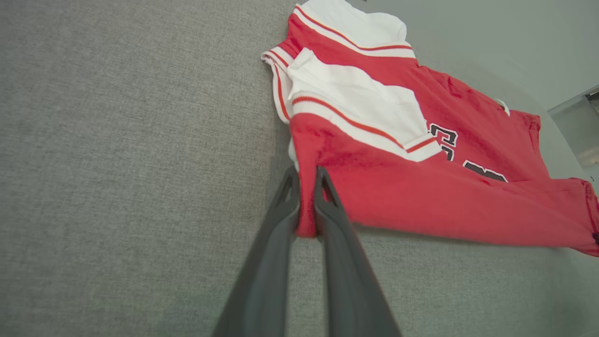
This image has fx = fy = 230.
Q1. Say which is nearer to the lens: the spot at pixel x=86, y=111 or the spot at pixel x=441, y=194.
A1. Looks like the spot at pixel x=86, y=111.

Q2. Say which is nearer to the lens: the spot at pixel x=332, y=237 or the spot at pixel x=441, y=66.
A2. Looks like the spot at pixel x=332, y=237.

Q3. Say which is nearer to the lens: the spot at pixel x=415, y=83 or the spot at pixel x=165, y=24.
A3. Looks like the spot at pixel x=165, y=24.

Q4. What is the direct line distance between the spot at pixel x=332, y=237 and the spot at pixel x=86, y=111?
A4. Somewhere around 6.3 in.

